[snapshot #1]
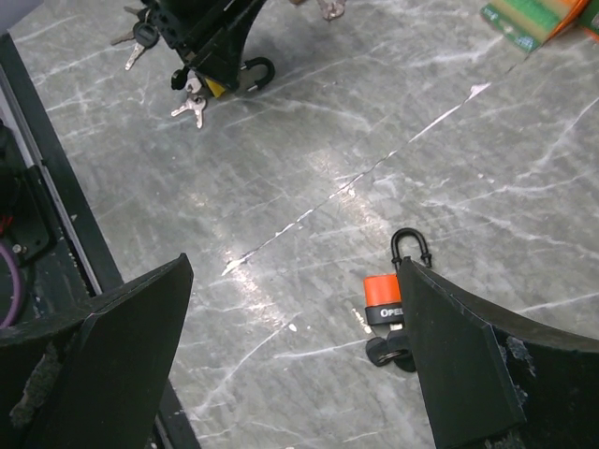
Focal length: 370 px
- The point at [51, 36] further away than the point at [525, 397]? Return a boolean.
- true
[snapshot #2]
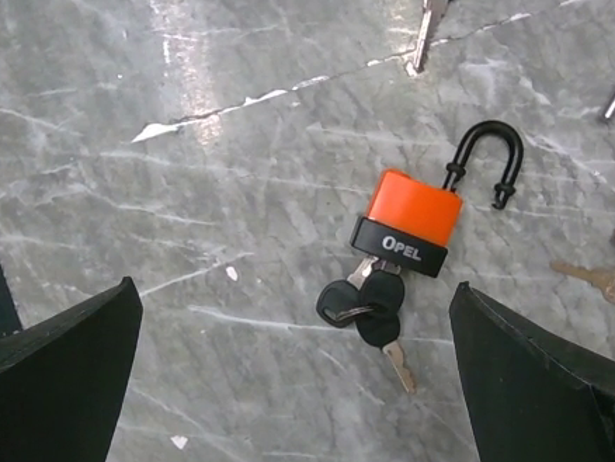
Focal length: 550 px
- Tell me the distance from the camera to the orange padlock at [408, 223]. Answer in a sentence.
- The orange padlock at [408, 223] appears at a camera distance of 265 millimetres.
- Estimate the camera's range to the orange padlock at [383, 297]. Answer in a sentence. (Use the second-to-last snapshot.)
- The estimated depth of the orange padlock at [383, 297] from the camera is 316 millimetres.
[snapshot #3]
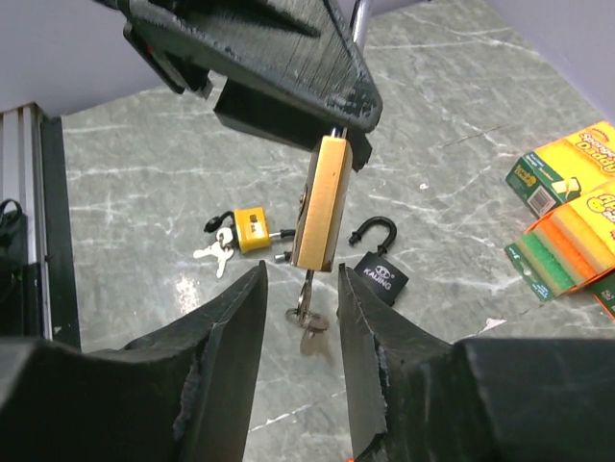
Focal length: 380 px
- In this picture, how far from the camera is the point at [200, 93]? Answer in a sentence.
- Seen from the camera, the point at [200, 93] lies at a depth of 174 millimetres.
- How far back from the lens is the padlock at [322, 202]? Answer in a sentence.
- The padlock at [322, 202] sits 125 millimetres from the camera.
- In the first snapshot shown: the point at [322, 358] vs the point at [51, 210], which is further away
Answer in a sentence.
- Comparing how far the point at [322, 358] and the point at [51, 210] are from the camera, the farther is the point at [51, 210].
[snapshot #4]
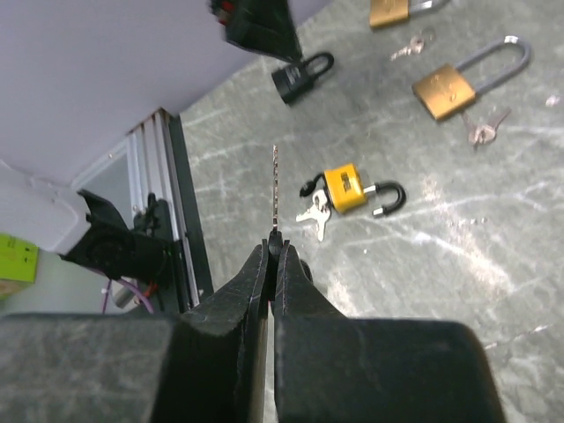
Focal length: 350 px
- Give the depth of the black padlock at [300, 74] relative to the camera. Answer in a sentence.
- Looking through the camera, the black padlock at [300, 74] is about 475 millimetres away.
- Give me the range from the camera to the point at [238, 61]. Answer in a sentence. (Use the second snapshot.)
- The z-distance from the camera to the point at [238, 61] is 288 millimetres.
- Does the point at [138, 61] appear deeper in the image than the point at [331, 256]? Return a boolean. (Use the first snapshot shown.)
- true
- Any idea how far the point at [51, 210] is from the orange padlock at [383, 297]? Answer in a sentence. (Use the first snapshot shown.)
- The distance from the point at [51, 210] to the orange padlock at [383, 297] is 404 millimetres.
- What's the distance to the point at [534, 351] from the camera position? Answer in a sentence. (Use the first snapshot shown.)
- The distance from the camera to the point at [534, 351] comes out to 61 millimetres.
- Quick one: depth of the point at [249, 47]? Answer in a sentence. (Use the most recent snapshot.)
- From where the picture was taken, the point at [249, 47] is about 322 millimetres away.
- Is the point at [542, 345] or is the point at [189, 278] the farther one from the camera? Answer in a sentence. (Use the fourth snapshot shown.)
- Checking the point at [542, 345] against the point at [189, 278], the farther from the camera turns out to be the point at [189, 278].
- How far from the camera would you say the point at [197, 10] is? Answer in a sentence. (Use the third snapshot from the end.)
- The distance from the camera to the point at [197, 10] comes out to 287 millimetres.
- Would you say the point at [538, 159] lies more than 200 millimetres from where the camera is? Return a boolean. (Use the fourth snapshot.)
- true
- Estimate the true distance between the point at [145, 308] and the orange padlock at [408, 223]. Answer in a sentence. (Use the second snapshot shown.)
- The estimated distance from the orange padlock at [408, 223] to the point at [145, 308] is 156 millimetres.
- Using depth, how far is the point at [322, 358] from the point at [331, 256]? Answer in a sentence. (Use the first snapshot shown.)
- In the real scene, the point at [322, 358] and the point at [331, 256] are separated by 94 millimetres, point to point.
